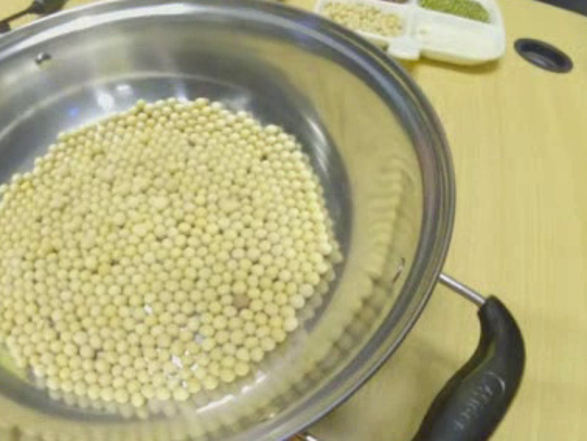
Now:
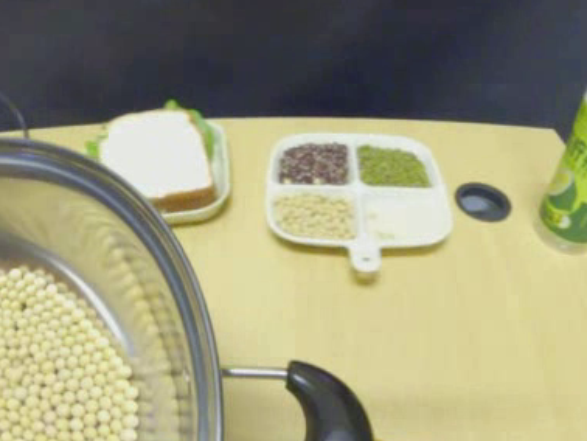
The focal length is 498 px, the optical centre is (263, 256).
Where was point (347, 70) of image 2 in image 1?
out of view
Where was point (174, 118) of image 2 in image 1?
out of view
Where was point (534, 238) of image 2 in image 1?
out of view
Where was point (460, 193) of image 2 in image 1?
[521, 43]
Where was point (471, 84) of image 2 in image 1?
out of view
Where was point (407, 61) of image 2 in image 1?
out of view
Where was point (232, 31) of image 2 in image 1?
out of view
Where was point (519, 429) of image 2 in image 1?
[538, 250]
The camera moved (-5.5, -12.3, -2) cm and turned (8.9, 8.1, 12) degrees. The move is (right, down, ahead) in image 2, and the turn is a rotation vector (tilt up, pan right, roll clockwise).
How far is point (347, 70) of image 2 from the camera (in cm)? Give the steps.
Match in image 1: out of view, so can't triangulate
Depth ≈ 60.0 cm
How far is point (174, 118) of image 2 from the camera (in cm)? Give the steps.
Match in image 1: out of view, so can't triangulate
Depth ≈ 47.4 cm
